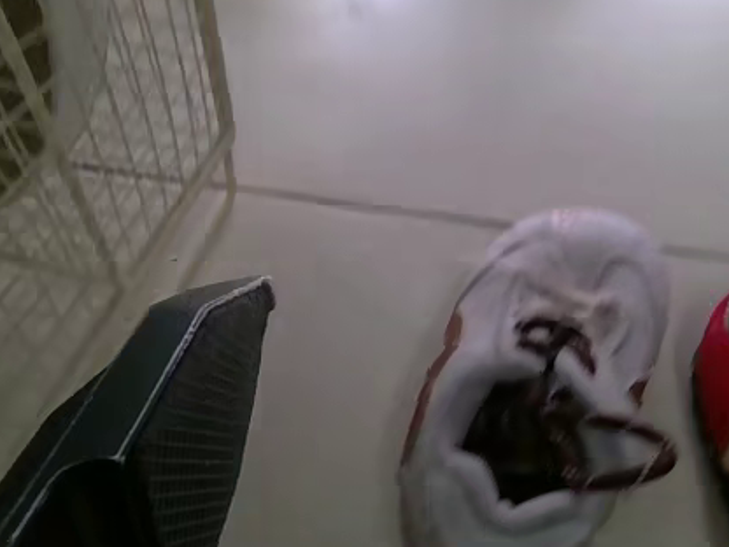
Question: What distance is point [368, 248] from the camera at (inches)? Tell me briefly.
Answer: About 12.1in from the camera.

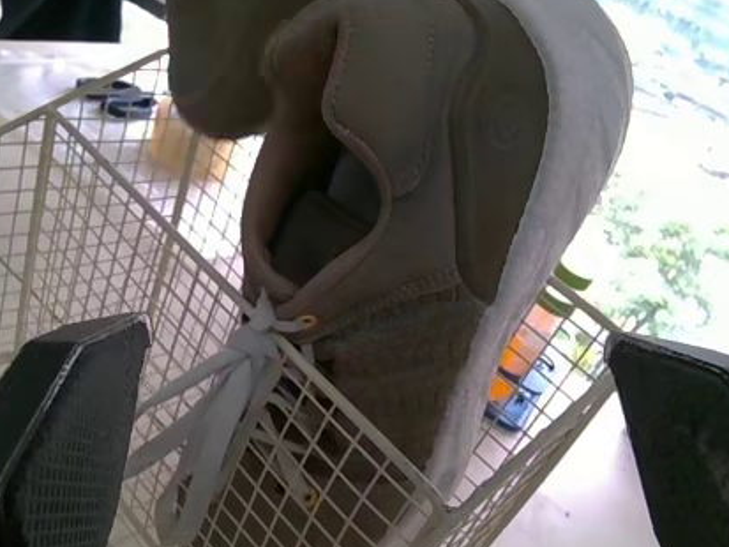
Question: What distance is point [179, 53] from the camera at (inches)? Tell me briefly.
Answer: About 9.8in from the camera.

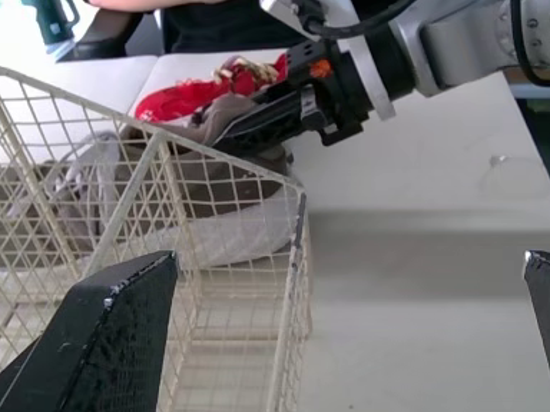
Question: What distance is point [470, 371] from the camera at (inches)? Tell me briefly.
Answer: About 12.1in from the camera.

